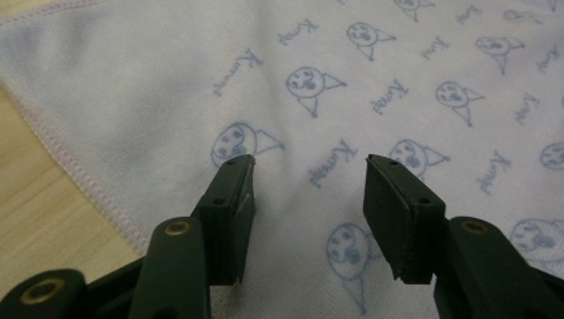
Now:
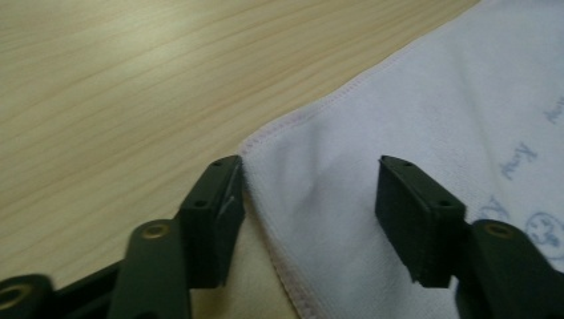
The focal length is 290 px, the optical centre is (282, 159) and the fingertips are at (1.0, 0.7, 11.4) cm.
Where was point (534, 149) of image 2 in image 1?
[315, 23]
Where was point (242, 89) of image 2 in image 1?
out of view
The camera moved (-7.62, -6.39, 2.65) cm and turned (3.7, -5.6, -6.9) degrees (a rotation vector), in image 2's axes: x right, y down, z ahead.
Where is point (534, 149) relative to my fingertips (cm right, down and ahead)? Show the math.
Same point in image 1: (315, 23)
Lens distortion: small
Without the rotation = (315, 23) rotated by (-3.7, 5.6, 6.9) degrees = (358, 49)
Parallax in x = 358 − 534 = -176 px
Pixels from centre = 358 − 282 = 76 px
Depth = (focal length × move right − pixels from centre × move ahead) / parallax = (290 × (-7.62) − 76 × 2.65) / (-176) = (-2209.8 − 201.4) / (-176) = -2411.2 / (-176) = 13.7 cm
Right of the camera = (x − centre x) × depth / focal length = (534 − 282) × 13.7 / 290 = 11.9 cm
Down from the camera = (y − centre y) × depth / focal length = (149 − 159) × 13.7 / 290 = -0.5 cm
Offset = (right, down, depth) − fingertips = (11.9, -0.5, 13.7) − (1.0, 0.7, 11.4) = (10.9, -1.2, 2.3) cm
Would closing now pinch that exact spot? no
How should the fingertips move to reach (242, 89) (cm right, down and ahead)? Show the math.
Same point in image 1: out of view, so can't triangulate
Estimated depth ≈ 13.9 cm
Right of the camera = (x − centre x) × depth / focal length = (242 − 282) × 13.9 / 290 = -1.9 cm
Down from the camera = (y − centre y) × depth / focal length = (89 − 159) × 13.9 / 290 = -3.4 cm
Offset = (right, down, depth) − fingertips = (-1.9, -3.4, 13.9) − (1.0, 0.7, 11.4) = (-2.9, -4.1, 2.5) cm
Would closing now pinch that exact spot? no
